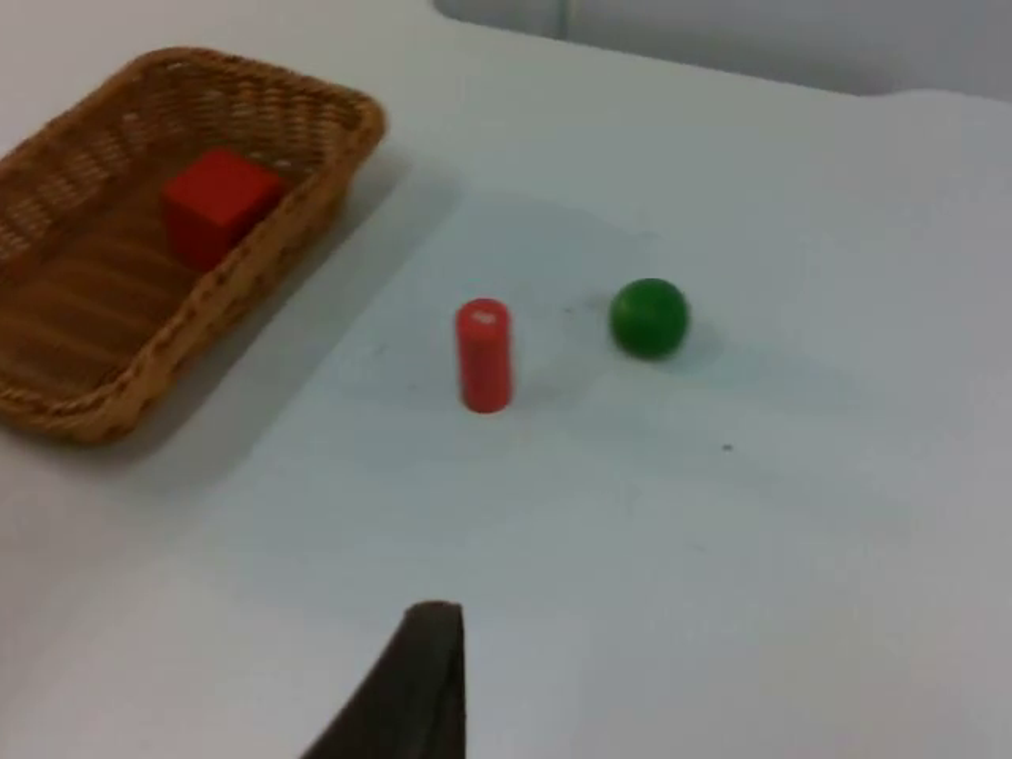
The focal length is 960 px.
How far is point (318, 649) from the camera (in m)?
0.43
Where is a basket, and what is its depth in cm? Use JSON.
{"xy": [106, 317], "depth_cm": 56.6}
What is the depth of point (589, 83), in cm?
74.0
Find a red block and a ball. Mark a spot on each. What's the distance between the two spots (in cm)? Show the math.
Red block: at (215, 201), depth ≈ 54.9 cm
Ball: at (649, 312), depth ≈ 52.1 cm
Offset in the image plane ≈ 25.0 cm
Depth offset = 54.9 − 52.1 = 2.8 cm
Distance = √(offset in the image plane² + depth offset²) = √(25.0² + 2.8²) = 25.2 cm
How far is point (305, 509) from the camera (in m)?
0.48
